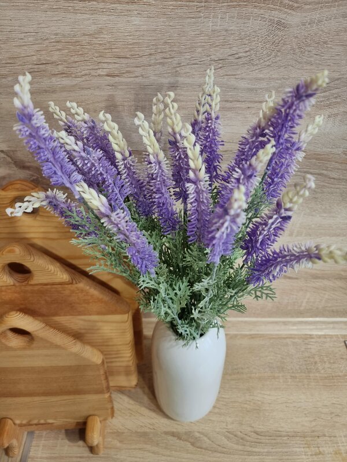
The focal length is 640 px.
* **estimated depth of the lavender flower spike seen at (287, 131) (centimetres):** 61.8
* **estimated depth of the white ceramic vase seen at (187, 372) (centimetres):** 80.8
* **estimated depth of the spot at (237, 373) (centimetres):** 94.7
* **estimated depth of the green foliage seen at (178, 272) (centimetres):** 77.2
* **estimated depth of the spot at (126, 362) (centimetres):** 89.2
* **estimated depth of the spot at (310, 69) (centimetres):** 76.8
